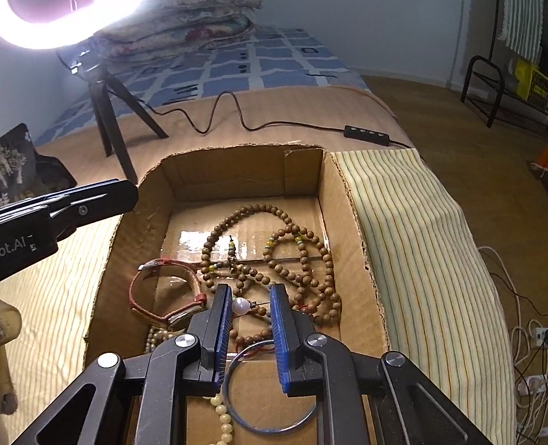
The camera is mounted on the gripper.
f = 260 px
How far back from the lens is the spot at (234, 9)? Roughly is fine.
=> around 72 cm
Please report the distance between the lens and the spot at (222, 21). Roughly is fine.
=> around 76 cm
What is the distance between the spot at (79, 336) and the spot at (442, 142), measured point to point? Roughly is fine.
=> around 129 cm
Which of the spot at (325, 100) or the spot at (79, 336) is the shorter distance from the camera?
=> the spot at (79, 336)
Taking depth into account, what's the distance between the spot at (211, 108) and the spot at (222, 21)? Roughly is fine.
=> around 67 cm
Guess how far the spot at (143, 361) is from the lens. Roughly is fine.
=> around 6 cm
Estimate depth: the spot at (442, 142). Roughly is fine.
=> around 93 cm
